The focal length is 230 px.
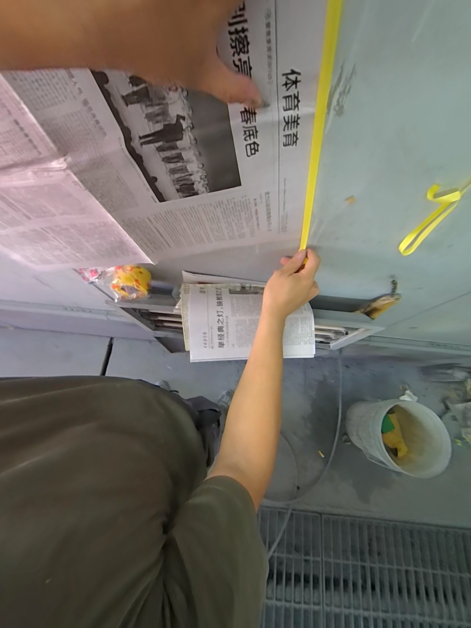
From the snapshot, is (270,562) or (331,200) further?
(270,562)

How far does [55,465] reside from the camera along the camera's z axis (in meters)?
0.185

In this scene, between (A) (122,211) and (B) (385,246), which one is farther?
(B) (385,246)

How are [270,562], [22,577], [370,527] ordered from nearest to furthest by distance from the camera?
[22,577] → [270,562] → [370,527]

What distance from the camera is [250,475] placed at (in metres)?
0.304

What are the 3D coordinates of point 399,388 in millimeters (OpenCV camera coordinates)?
(952, 431, 1345)

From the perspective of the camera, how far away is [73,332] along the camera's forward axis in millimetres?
1403

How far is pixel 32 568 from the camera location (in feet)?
0.440

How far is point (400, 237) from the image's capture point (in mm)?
372

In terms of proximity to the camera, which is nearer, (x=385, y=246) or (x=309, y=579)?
(x=385, y=246)

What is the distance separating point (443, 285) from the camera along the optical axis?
19.58 inches

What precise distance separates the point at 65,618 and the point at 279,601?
1648 millimetres

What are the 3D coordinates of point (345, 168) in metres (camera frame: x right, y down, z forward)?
(0.130, -0.172, 0.273)

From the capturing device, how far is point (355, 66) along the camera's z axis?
194mm

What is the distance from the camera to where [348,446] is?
1261 mm

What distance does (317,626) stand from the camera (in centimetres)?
120.0

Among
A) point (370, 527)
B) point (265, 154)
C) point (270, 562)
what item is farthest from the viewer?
point (370, 527)

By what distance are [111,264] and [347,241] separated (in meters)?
0.437

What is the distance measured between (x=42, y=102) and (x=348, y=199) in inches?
13.87

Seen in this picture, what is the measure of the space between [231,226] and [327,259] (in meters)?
0.211

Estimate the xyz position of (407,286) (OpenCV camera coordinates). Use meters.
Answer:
(0.386, -0.061, 0.520)

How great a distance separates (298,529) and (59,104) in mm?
1822
